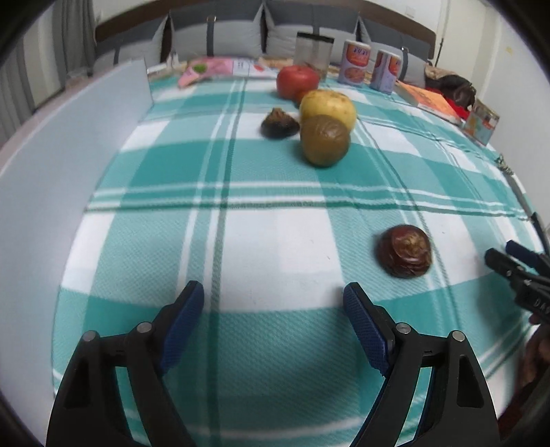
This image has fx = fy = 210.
Estimate the camera's range to pixel (275, 388). Tell me briefly.

From the viewpoint of this photo, pixel (275, 388) is 8.7 cm away.

Estimate the camera's range to pixel (215, 325). Tell me briefly.

From the viewpoint of this photo, pixel (215, 325) is 10.7 cm away.

Estimate the camera's range to pixel (375, 181). Tell me briefly.

From the viewpoint of this photo, pixel (375, 181) is 18.4 cm away.

Estimate the camera's range to pixel (156, 355). Tell me briefly.

From the viewpoint of this photo, pixel (156, 355) is 5.8 cm away.

